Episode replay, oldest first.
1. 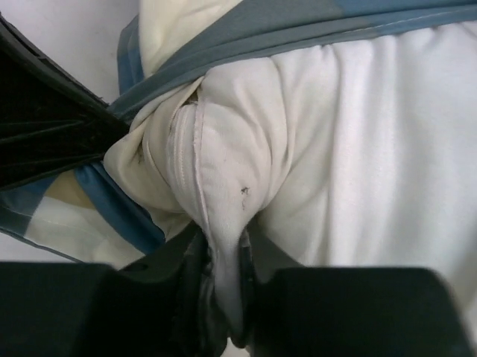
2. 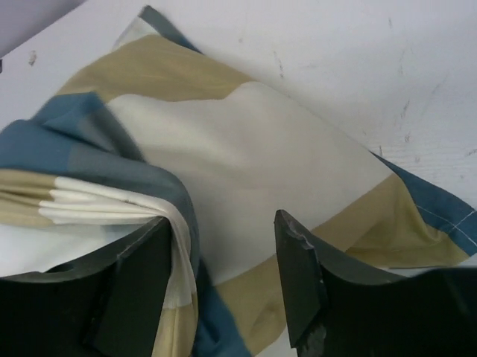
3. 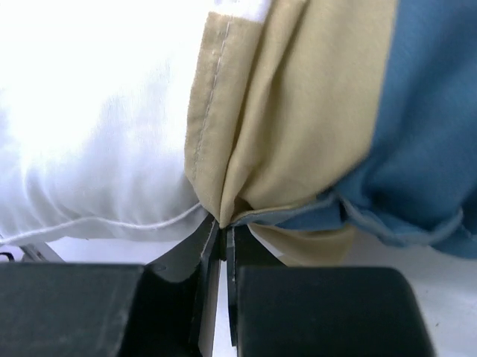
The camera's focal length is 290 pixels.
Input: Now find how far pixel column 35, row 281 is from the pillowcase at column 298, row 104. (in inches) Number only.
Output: 4
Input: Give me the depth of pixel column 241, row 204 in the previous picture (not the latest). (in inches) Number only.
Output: 9
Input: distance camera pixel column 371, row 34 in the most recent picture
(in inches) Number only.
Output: 4
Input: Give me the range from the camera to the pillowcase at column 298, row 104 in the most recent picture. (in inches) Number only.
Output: 5
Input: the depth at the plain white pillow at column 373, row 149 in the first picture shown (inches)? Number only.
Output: 6
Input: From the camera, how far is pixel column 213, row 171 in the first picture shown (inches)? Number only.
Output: 4
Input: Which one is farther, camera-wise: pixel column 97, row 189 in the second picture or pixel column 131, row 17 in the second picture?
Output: pixel column 131, row 17 in the second picture
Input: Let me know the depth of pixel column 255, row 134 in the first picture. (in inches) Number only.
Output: 5
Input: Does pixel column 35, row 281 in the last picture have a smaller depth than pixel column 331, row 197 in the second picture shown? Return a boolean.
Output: True
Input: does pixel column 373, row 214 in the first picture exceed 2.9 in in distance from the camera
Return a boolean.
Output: True
